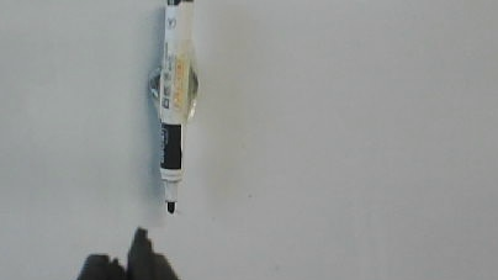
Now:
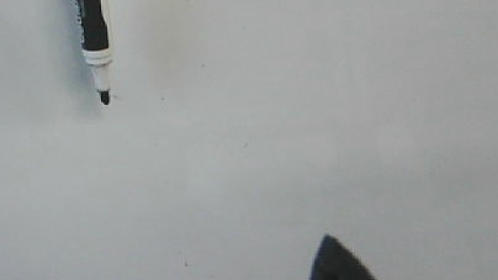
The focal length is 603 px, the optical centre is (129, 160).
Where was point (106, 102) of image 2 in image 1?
[171, 212]
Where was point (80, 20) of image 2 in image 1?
[163, 146]
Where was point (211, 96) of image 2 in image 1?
[252, 221]
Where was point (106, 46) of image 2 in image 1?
[179, 167]
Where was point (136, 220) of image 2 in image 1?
out of view
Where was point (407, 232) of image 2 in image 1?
out of view
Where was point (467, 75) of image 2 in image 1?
[459, 236]
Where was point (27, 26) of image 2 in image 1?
[120, 146]
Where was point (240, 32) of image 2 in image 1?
[280, 174]
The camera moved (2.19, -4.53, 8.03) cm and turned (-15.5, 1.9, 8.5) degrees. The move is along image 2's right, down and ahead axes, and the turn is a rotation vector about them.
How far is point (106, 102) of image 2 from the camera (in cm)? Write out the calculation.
Same point in image 1: (171, 212)
Lens distortion: small
With the camera's turn undone = (171, 212) rotated by (15.5, -1.9, -8.5) degrees = (146, 43)
Shift in y = 43 - 102 = -59 px
Pixels from centre = 43 - 160 = -117 px
Depth = (focal length × move down - pixels from centre × move ahead) / shift = (603 × (-4.53) - (-117) × 8.03) / (-59) = (-2731.59 - (-939.51)) / (-59) = -1792.08 / (-59) = 30.4 cm
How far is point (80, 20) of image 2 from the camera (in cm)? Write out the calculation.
Same point in image 1: (163, 146)
Lens distortion: small
With the camera's turn undone = (163, 146) rotated by (15.5, -1.9, -8.5) degrees = (129, -25)
Shift in x = 129 - 80 = 49 px
Pixels from centre = 129 - 129 = 0 px
Depth = (focal length × move right - pixels from centre × move ahead) / shift = (603 × 2.19 - 0 × 8.03) / 49 = (1320.57 - 0) / 49 = 1320.57 / 49 = 27.0 cm
